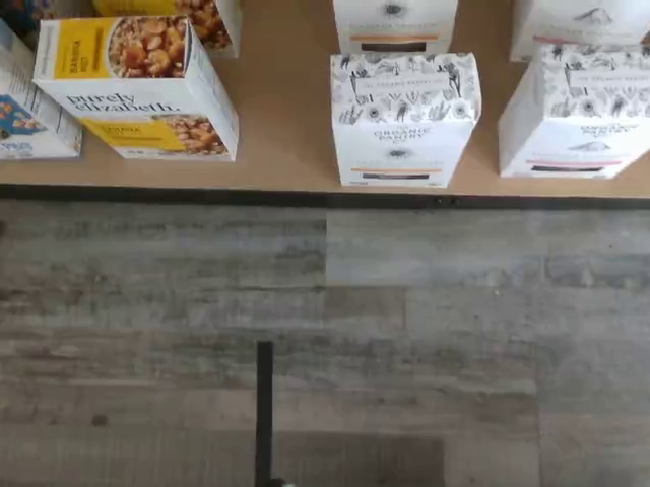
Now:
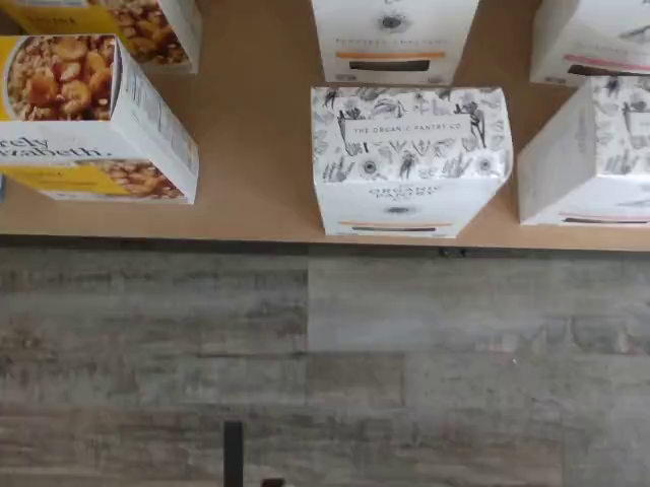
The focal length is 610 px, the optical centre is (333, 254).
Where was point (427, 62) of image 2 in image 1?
[423, 43]
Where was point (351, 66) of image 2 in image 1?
[363, 47]
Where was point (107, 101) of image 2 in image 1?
[181, 64]
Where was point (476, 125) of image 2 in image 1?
[453, 80]
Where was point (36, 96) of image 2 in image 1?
[129, 61]
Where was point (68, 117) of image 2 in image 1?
[153, 75]
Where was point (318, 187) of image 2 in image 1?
[335, 129]
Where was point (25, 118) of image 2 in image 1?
[122, 76]
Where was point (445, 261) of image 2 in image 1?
[441, 212]
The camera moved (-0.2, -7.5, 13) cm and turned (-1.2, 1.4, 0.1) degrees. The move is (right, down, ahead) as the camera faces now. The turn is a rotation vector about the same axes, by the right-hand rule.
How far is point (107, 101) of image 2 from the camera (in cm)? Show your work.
Same point in image 1: (181, 64)
Lens distortion: small
Corrected for the turn = (181, 64) rotated by (1.2, -1.4, -0.1) degrees = (164, 49)
Disparity in x = 164 - 107 = 57 px
Pixels from centre = 164 - 333 = -169 px
Depth = (focal length * move right - pixels from centre * move ahead) / disparity = (610 * (-0.2) - (-169) * 13) / 57 = (-122 - (-2197)) / 57 = 2075 / 57 = 36.4 cm
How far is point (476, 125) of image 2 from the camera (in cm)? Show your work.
Same point in image 1: (453, 80)
Lens distortion: small
Corrected for the turn = (453, 80) rotated by (1.2, -1.4, -0.1) degrees = (438, 67)
Disparity in y = 67 - 125 = -58 px
Pixels from centre = 67 - 254 = -187 px
Depth = (focal length * move down - pixels from centre * move ahead) / disparity = (610 * (-7.5) - (-187) * 13) / (-58) = (-4575 - (-2431)) / (-58) = -2144 / (-58) = 37.0 cm
